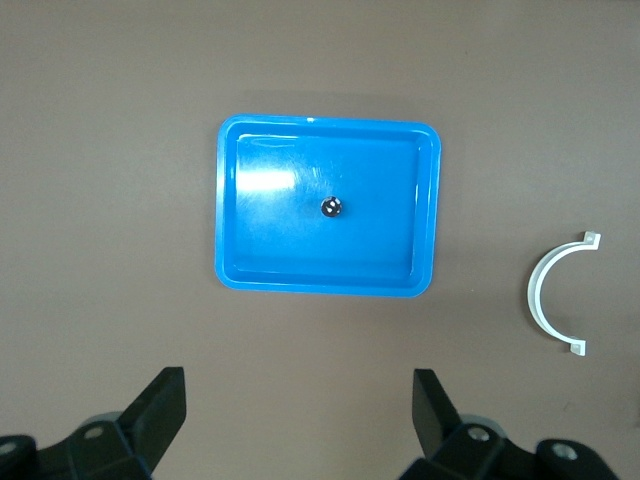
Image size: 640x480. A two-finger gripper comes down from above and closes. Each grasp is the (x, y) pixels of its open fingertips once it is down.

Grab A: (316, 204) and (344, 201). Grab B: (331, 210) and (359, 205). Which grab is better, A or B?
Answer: A

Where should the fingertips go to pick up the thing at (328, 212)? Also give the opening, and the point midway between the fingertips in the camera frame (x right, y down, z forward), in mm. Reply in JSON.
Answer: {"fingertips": [[329, 190], [331, 222]], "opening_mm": 49, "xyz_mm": [12, -57, 591]}

